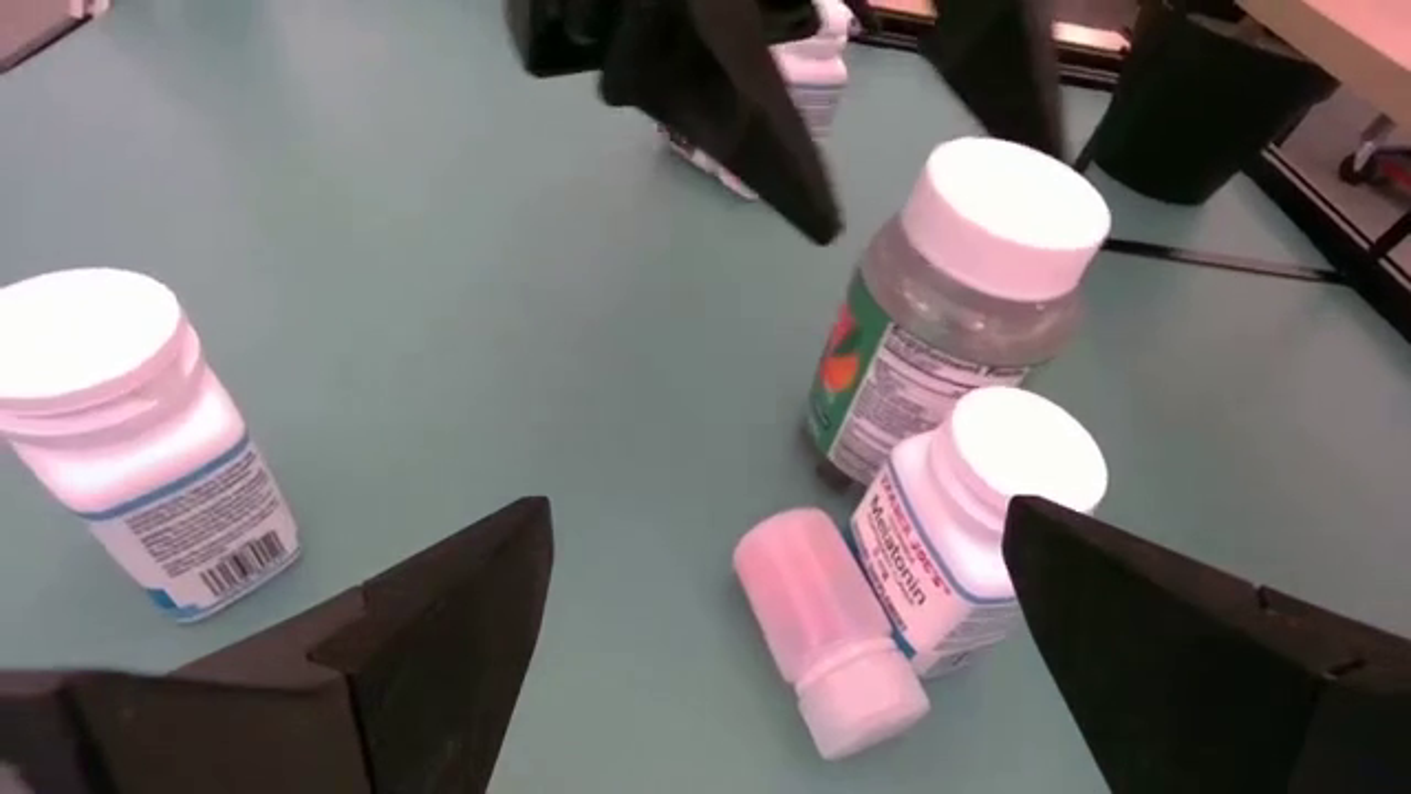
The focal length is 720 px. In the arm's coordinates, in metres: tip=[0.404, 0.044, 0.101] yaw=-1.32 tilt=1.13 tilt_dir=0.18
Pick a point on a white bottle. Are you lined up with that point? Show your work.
White bottle: pixel (120, 417)
Where the gripper would land if lowered vertically: (686, 757)
Error right in the picture ~ -0.126 m
Error up in the picture ~ 0.034 m
Picture right, in the arm's axes = (cos(yaw), sin(yaw)) = (cos(-1.32), sin(-1.32)) = (0.248, -0.969)
Picture up, in the arm's axes = (-sin(yaw), cos(yaw)) = (0.969, 0.248)
Move = error right * picture right + error up * picture up = -0.126 * (0.248, -0.969) + 0.034 * (0.969, 0.248) = (0.002, 0.131) m
Target = tip + move = (0.404, 0.044) + (0.002, 0.131) = (0.406, 0.175) m
Length of the move = sqrt(0.002**2 + 0.131**2) = 0.131 m
Lined up (within 0.02 m)? 0.131 >= 0.02, so no
